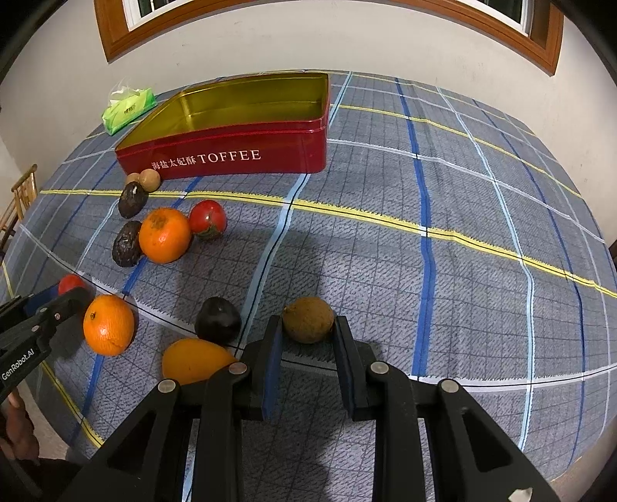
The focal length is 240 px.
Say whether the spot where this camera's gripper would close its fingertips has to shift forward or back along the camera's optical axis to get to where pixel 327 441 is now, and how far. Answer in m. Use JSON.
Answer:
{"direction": "back", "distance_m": 0.031}

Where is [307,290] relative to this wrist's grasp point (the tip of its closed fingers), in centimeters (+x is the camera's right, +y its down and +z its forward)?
(-0.1, -1.9, 1.3)

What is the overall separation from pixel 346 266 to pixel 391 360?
6.5cm

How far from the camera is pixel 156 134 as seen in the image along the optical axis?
9.72 inches

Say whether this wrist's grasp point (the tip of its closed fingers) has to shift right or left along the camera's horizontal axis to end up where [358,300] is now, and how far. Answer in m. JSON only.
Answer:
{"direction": "right", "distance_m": 0.029}

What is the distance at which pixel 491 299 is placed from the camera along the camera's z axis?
0.133 meters

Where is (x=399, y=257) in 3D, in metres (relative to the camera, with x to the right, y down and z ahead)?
(0.062, -0.003, 0.152)

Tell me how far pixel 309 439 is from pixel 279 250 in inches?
4.66

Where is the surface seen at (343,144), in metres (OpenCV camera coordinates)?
(0.038, -0.123, 0.225)

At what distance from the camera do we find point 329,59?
47.0cm

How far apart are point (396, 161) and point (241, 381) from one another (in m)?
0.227

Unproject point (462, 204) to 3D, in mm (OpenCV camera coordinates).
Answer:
(141, -53, 180)

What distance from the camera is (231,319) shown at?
0.119m

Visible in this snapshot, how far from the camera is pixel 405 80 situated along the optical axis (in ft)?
1.309

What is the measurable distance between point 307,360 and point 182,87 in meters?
0.703

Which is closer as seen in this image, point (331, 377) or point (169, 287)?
point (331, 377)

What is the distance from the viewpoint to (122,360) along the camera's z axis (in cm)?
11.7

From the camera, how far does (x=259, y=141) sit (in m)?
0.174

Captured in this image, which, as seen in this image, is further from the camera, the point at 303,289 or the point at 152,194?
the point at 152,194

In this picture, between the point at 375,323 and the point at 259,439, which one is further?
the point at 375,323

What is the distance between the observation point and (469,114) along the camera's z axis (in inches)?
12.36

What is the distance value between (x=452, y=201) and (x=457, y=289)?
0.089 meters

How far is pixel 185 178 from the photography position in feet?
0.687

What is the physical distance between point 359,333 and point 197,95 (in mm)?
387

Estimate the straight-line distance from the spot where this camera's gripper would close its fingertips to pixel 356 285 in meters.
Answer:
0.039

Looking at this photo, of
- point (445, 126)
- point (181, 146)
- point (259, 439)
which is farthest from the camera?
point (445, 126)

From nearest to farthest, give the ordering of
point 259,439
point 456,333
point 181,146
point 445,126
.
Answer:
point 259,439
point 456,333
point 181,146
point 445,126
